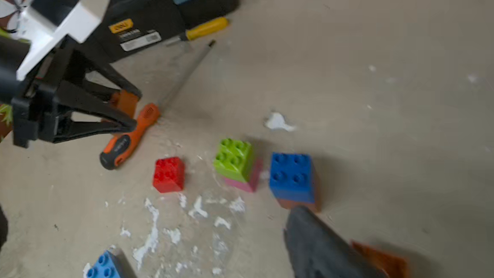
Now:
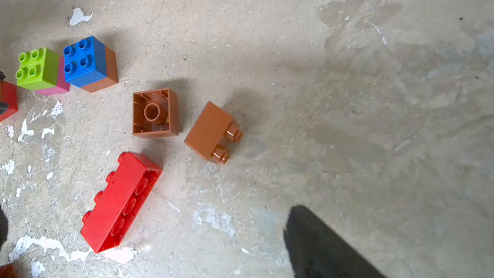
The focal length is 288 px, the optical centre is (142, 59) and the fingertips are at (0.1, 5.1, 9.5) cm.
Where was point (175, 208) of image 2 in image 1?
out of view
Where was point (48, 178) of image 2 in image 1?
[214, 273]
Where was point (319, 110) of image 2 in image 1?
out of view
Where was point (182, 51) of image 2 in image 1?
[420, 219]
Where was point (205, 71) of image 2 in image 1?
[454, 259]
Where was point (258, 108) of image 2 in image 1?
out of view
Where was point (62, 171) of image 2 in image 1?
[231, 274]
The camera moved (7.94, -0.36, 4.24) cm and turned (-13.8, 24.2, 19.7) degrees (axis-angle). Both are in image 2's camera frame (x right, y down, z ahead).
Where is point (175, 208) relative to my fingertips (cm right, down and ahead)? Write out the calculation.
In image 1: out of view, so can't triangulate
Depth ≈ 21.3 cm
Right of the camera ≈ 2.5 cm
Down from the camera ≈ 10.3 cm
From the fingertips = (right, down, depth) - fingertips = (2.5, 10.3, 21.3) - (0.1, 5.1, 9.5) = (2.4, 5.2, 11.8) cm
Would closing now pinch that exact spot? no
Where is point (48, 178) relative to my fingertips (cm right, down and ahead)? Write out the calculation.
In image 1: (214, 273)
Lens distortion: small
With the camera's turn undone = (214, 273) rotated by (13.8, -24.2, -19.7) degrees = (137, 163)
Parallax in x = 137 - 48 = 89 px
Pixels from centre = 137 - 142 = -5 px
Depth = (focal length * move right - pixels from centre * move ahead) / parallax = (288 * 7.94 - (-5) * 4.24) / 89 = (2286.72 - (-21.2)) / 89 = 2307.92 / 89 = 25.9 cm
Right of the camera ≈ -8.4 cm
Down from the camera ≈ 10.0 cm
From the fingertips = (right, down, depth) - fingertips = (-8.4, 10.0, 25.9) - (0.1, 5.1, 9.5) = (-8.5, 4.9, 16.4) cm
Would closing now pinch that exact spot? no
